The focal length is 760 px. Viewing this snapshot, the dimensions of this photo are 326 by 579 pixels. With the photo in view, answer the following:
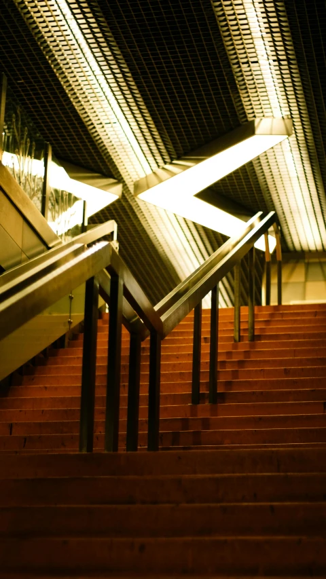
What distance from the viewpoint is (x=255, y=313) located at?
7.22 meters

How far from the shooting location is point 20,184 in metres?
6.69

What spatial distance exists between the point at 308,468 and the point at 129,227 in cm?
892

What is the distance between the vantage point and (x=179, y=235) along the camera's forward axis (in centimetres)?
1164

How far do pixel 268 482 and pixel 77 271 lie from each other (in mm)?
1029

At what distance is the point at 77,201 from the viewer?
28.4 ft

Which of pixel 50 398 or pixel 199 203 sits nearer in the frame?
pixel 50 398

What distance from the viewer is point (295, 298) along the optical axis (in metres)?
12.5

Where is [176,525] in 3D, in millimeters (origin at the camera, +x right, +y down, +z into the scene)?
(40, 710, 2275)

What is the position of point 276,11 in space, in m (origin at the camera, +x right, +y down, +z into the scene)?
(1.03, -2.53, 6.88)

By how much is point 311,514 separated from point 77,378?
3.76 meters

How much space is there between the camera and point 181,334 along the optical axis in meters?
6.81

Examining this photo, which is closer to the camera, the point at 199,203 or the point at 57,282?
the point at 57,282

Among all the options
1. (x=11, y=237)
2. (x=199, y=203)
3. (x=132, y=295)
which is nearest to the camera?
(x=132, y=295)

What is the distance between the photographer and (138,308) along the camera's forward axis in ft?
11.8

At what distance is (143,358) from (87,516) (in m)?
3.58

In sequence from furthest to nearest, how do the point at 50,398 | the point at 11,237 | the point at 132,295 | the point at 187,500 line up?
the point at 11,237 > the point at 50,398 > the point at 132,295 > the point at 187,500

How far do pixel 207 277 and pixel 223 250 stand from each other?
3.09ft

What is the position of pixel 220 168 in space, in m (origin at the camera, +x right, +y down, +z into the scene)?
(0.69, -1.46, 9.12)

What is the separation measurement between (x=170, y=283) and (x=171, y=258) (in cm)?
108

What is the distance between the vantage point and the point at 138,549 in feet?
6.77

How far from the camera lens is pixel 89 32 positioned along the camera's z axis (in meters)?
7.24

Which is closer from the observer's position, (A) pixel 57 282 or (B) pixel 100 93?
(A) pixel 57 282
